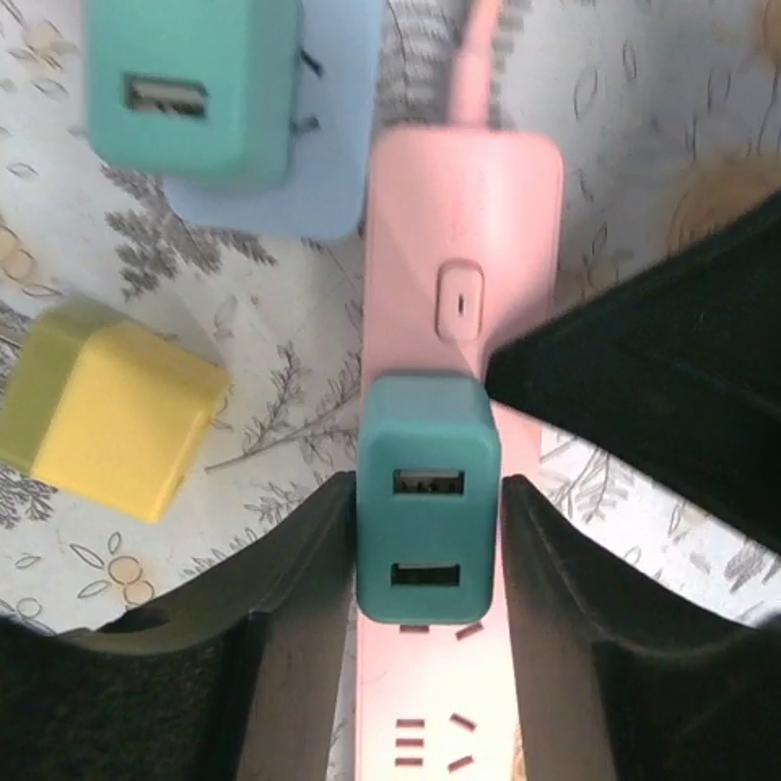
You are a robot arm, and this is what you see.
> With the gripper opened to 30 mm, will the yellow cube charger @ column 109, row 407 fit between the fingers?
No.
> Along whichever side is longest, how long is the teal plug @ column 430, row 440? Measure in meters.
0.050
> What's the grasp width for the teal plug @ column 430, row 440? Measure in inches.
1.0
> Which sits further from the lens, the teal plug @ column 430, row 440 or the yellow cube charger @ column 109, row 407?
yellow cube charger
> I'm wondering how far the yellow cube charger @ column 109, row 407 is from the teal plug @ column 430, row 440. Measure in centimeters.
8.5
